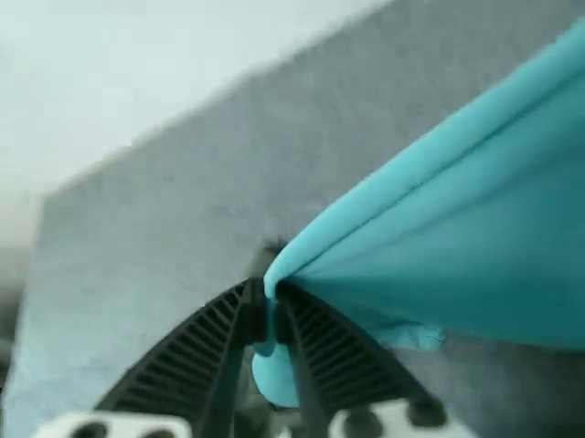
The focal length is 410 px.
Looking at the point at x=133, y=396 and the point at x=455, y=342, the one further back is the point at x=455, y=342.
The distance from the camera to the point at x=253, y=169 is 47.5 centimetres.
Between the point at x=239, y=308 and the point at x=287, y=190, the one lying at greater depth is the point at x=287, y=190.
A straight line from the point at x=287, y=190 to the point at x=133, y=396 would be 36.0 centimetres long.
